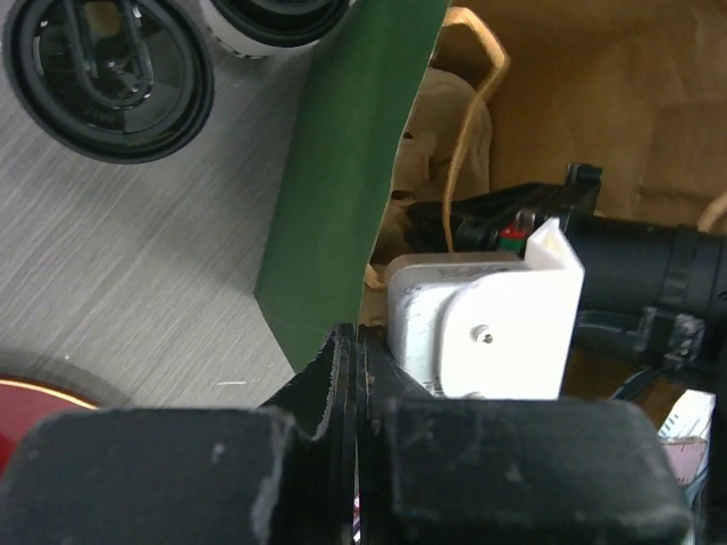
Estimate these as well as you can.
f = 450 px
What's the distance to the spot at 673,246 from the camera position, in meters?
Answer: 0.157
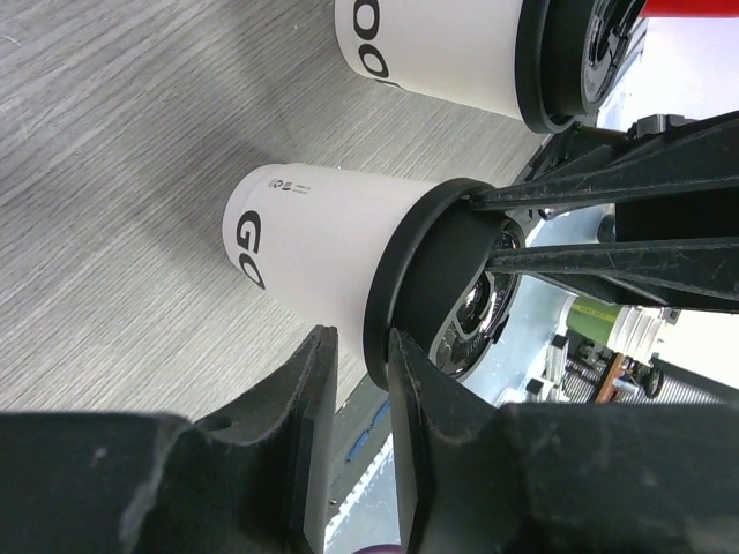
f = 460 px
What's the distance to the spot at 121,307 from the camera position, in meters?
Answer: 0.191
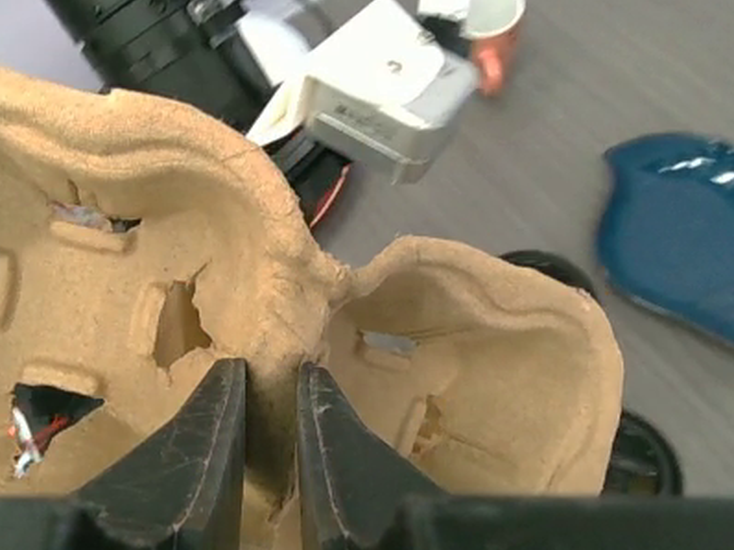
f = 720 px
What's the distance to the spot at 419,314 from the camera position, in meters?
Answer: 0.174
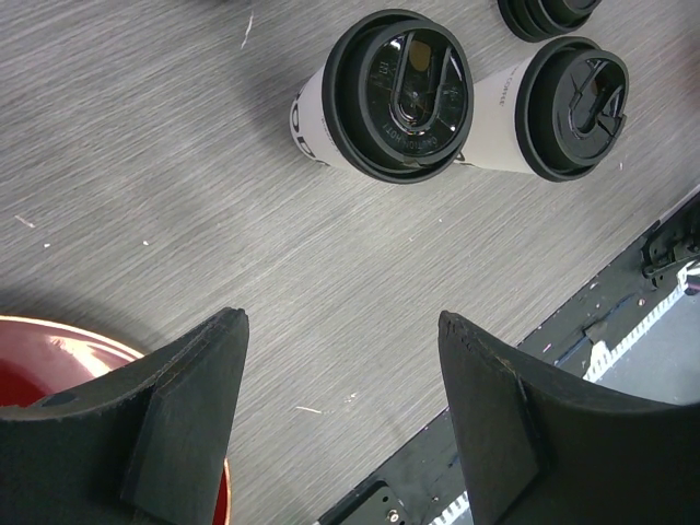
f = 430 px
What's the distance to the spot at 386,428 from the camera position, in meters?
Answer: 0.403
